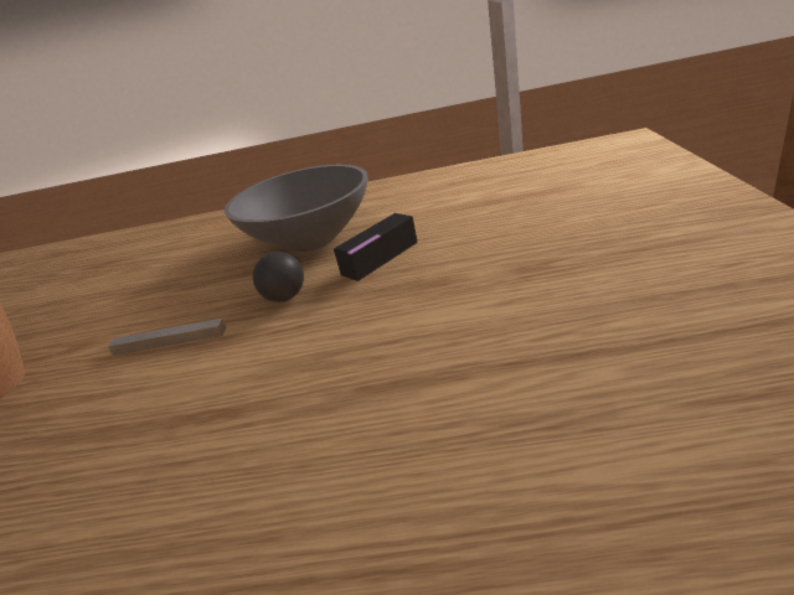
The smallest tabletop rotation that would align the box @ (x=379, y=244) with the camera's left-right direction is 46°.
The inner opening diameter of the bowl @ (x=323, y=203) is 14 centimeters.
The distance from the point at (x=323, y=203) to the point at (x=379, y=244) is 15 centimeters.
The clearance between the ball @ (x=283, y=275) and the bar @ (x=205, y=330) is 4 centimeters.
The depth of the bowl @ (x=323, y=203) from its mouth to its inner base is 5 centimeters.
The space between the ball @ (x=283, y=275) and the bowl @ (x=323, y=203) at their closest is 3 centimeters.
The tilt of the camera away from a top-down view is 59°.
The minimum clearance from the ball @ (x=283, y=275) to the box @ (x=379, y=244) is 3 centimeters.
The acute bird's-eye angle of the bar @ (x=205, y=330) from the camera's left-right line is 2°.
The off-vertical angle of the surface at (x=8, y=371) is 15°.
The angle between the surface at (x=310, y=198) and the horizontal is 48°.
